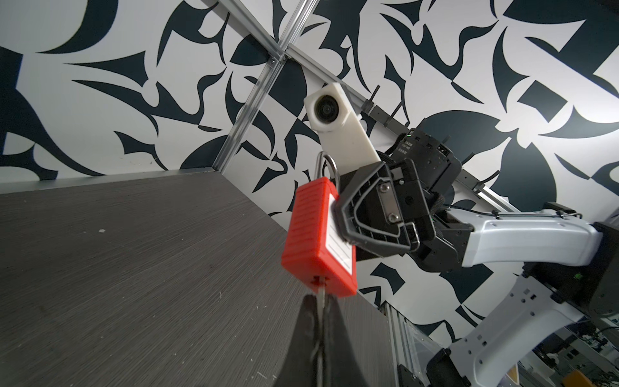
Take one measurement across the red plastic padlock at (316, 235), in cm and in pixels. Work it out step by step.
Actual size ≈ 4.7 cm
Opposite edges: (314, 180), (319, 278)
Apparent size = sqrt((319 - 314)^2 + (278 - 180)^2) = 98 px
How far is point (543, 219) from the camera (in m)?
0.292
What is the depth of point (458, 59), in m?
0.597
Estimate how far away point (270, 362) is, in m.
0.347
